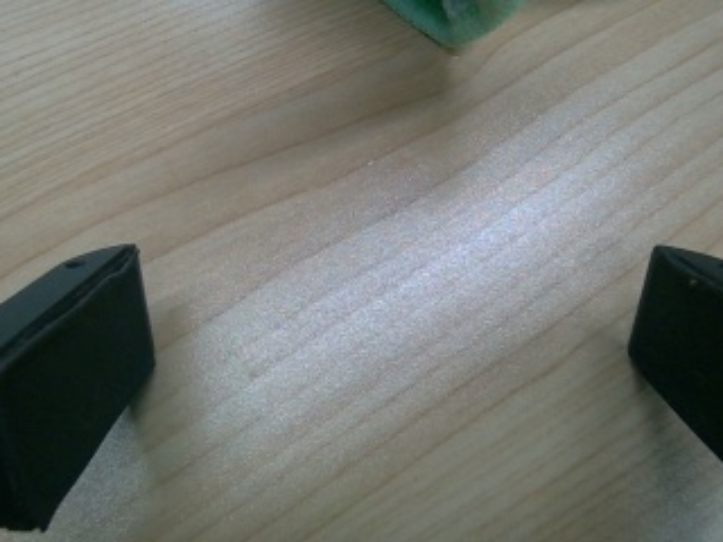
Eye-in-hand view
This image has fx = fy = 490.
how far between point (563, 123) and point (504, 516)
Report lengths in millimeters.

89 millimeters.

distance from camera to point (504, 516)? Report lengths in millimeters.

86 millimeters.

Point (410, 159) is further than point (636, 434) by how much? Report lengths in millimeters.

23 millimeters.

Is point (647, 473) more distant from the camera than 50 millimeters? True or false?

True.

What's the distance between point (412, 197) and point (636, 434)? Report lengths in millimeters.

65 millimeters.

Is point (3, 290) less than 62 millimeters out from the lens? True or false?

False.

